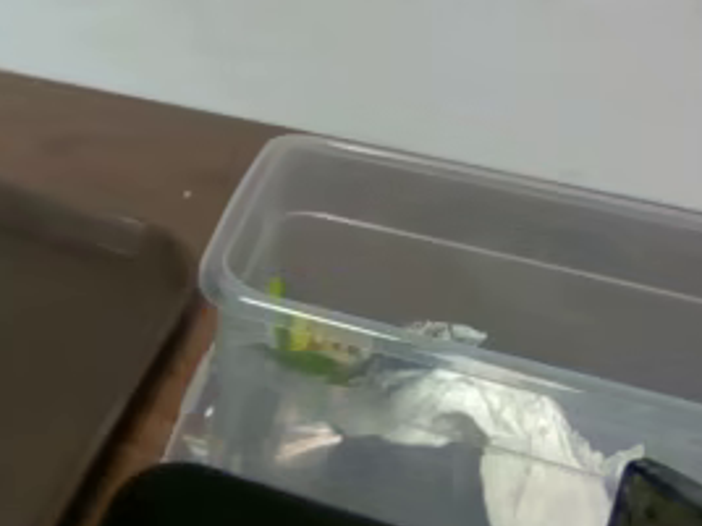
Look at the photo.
Checking the spot at pixel [438, 247] against the spot at pixel [347, 467], the farther from the camera turns out to be the spot at pixel [438, 247].
The distance from the camera to the spot at pixel [535, 205] is 36 cm.
The spot at pixel [472, 35] is at a depth of 58 cm.
The depth at the spot at pixel [108, 370] is 36 cm.
